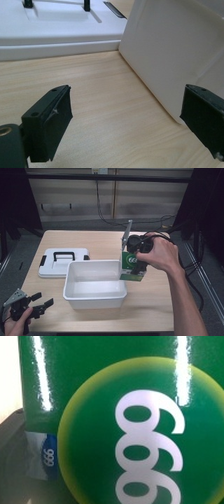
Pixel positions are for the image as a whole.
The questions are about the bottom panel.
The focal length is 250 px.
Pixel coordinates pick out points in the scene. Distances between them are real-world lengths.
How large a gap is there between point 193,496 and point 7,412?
0.29 metres

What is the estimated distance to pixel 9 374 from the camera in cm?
30.7

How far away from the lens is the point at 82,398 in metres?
0.07

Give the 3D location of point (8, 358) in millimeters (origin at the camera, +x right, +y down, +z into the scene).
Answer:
(-127, -76, 303)

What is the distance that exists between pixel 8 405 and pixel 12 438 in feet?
0.85

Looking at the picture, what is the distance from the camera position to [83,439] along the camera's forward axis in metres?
0.08

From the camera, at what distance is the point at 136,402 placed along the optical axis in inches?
2.90

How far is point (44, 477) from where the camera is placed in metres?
0.08

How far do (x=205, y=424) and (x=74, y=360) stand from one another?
4.4 cm

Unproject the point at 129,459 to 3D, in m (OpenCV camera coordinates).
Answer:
(0.006, 0.012, 0.078)

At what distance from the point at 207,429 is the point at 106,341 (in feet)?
0.13

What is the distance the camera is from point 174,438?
2.98 inches

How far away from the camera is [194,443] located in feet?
0.25

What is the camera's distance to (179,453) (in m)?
0.08
